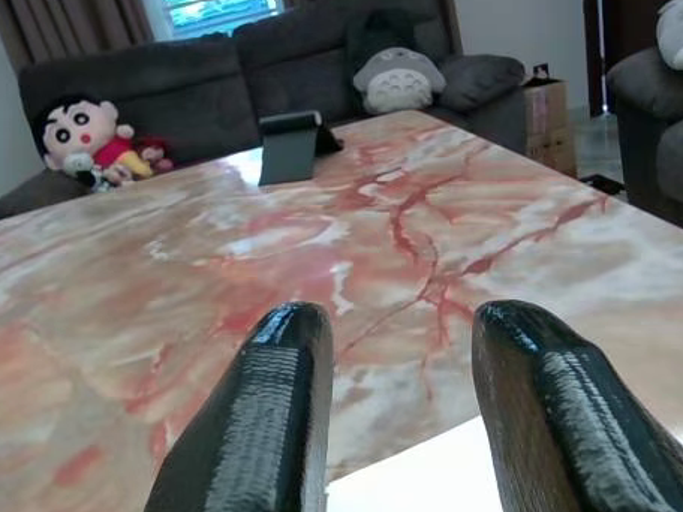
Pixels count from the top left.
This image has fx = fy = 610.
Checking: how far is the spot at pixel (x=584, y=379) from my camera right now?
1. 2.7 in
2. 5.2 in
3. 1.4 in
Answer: 1. 2.7 in
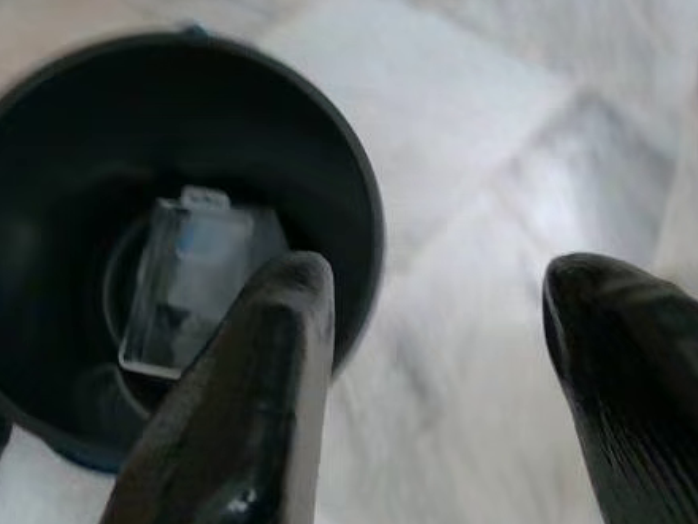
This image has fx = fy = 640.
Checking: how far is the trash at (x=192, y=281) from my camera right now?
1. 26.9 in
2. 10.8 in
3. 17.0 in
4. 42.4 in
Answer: 1. 26.9 in
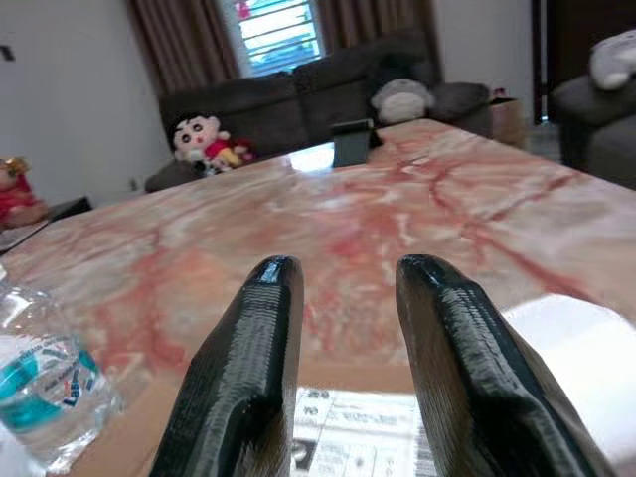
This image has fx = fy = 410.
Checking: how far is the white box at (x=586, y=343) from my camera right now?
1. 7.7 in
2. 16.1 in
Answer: 1. 7.7 in
